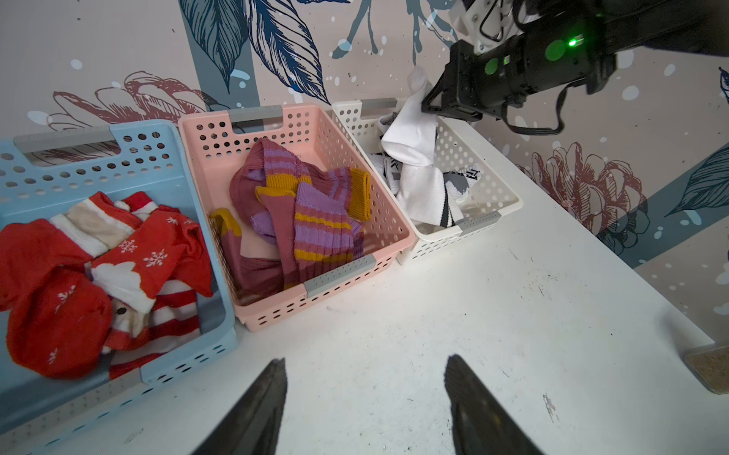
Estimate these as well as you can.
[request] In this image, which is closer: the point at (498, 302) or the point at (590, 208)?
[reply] the point at (498, 302)
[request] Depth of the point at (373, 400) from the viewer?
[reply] 27.1 cm
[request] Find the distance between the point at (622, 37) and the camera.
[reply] 18.5 cm
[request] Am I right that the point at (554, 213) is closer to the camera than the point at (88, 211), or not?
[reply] no
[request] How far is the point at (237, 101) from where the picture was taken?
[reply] 44.0 cm
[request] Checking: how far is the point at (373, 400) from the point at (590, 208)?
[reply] 62.0 cm
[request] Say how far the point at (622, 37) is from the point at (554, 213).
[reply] 41.9 cm
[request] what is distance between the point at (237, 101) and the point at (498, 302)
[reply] 51.7 cm
